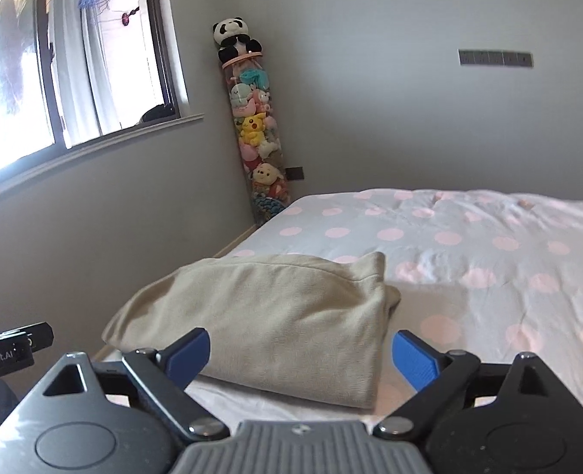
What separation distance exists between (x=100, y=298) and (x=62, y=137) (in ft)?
2.442

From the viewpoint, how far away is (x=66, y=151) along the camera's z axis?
111.5 centimetres

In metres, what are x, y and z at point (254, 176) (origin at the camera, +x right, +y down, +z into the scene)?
(-0.240, -0.391, 2.056)

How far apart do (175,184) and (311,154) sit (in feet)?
2.922

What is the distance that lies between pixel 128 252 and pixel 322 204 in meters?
0.949

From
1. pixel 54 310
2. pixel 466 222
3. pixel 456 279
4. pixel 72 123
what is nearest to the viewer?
pixel 456 279

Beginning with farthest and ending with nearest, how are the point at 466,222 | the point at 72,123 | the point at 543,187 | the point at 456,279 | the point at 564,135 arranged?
1. the point at 72,123
2. the point at 543,187
3. the point at 564,135
4. the point at 466,222
5. the point at 456,279

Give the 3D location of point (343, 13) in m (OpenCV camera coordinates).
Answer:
(0.289, -1.317, 1.536)

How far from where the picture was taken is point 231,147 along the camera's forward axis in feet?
6.608

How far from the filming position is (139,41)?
243.9cm

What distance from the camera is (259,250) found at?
89.3 cm

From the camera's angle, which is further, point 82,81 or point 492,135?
point 82,81

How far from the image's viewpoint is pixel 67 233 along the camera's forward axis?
44.45 inches

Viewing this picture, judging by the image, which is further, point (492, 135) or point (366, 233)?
point (492, 135)

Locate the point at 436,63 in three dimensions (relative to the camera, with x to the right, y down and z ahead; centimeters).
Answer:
(77.8, -96.0, 145.0)

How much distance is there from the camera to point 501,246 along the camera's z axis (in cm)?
65.4

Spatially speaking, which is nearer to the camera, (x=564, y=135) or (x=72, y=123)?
(x=564, y=135)

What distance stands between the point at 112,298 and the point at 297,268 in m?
1.160

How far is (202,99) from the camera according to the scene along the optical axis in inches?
69.62

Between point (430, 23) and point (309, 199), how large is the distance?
1.243 meters

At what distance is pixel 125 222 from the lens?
1.388m

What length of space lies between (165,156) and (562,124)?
7.086 ft

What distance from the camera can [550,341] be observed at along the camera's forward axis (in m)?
0.373
